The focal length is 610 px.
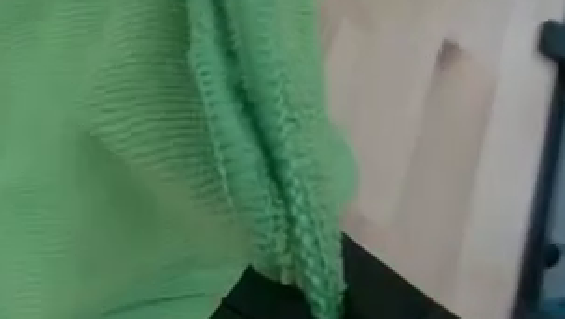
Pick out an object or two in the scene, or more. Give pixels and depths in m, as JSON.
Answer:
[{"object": "green cloth", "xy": [297, 232], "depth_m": 0.086}]

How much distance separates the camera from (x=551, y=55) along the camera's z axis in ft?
1.36

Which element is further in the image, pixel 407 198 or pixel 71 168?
pixel 407 198

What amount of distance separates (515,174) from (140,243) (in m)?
0.24

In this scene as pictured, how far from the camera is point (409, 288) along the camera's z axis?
0.266 ft

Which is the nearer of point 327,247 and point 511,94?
point 327,247

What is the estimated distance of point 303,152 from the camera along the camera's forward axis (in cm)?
8.9

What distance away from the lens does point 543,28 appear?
41.8cm

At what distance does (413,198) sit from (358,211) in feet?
0.12

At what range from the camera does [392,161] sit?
33.5cm

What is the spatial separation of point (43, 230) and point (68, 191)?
1.7cm

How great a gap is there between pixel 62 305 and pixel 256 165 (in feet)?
0.56

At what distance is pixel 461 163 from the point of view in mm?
359

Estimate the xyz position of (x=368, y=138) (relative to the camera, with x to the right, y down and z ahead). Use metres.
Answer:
(0.046, -0.011, 0.331)

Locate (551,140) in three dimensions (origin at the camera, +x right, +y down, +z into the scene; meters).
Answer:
(0.175, -0.012, 0.401)

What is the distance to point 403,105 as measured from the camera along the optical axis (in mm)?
348

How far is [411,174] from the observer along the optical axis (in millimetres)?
340

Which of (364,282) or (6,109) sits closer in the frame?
(364,282)
